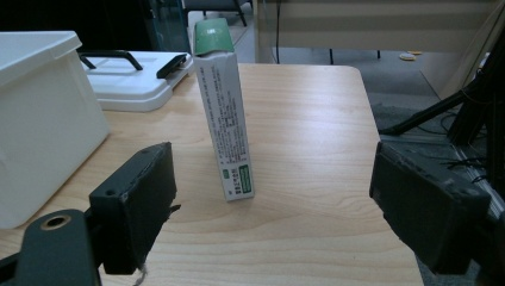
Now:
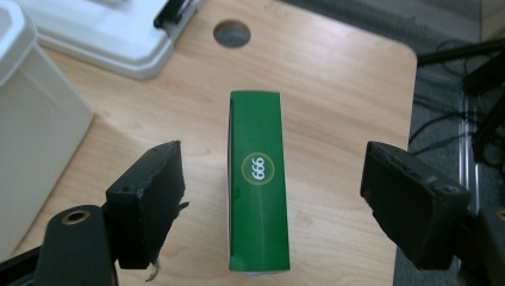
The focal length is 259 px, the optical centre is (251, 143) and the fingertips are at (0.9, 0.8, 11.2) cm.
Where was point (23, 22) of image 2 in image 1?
[74, 35]
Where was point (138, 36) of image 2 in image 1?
[145, 83]
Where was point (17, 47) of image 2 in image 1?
[65, 45]
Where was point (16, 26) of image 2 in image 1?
[68, 36]
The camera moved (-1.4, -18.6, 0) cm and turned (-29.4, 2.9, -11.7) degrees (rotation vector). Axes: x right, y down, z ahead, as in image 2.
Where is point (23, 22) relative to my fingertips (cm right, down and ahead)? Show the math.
Match in image 1: (74, 35)
Lens distortion: small
Corrected for the turn = (74, 35) rotated by (29.4, -2.9, 11.7) degrees = (2, -275)
Shift in y = -275 − 22 = -297 px
Pixels from centre = -275 − 143 = -418 px
Depth = (focal length × move down − pixels from centre × move ahead) ÷ shift = (259 × (-18.6) − (-418) × 0) ÷ (-297) = (-4817.4 − 0) ÷ (-297) = -4817.4 ÷ (-297) = 16.2 cm
Right of the camera ≈ -14.4 cm
Down from the camera ≈ -7.7 cm
From the fingertips = (right, down, depth) − fingertips = (-14.4, -7.7, 16.2) − (0.9, 0.8, 11.2) = (-15.3, -8.5, 5.0) cm
Would closing now pinch that exact spot? no
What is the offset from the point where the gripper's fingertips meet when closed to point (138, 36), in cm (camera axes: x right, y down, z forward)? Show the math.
Match in image 1: (145, 83)
Lens distortion: small
Corrected for the turn = (145, 83) rotated by (29.4, -2.9, 11.7) degrees = (125, -132)
Shift in y = -132 − 36 = -168 px
Pixels from centre = -132 − 143 = -275 px
Depth = (focal length × move down − pixels from centre × move ahead) ÷ shift = (259 × (-18.6) − (-275) × 0) ÷ (-168) = (-4817.4 − 0) ÷ (-168) = -4817.4 ÷ (-168) = 28.7 cm
Right of the camera ≈ -12.6 cm
Down from the camera ≈ -12.0 cm
From the fingertips = (right, down, depth) − fingertips = (-12.6, -12.0, 28.7) − (0.9, 0.8, 11.2) = (-13.5, -12.8, 17.5) cm
Would closing now pinch that exact spot? no
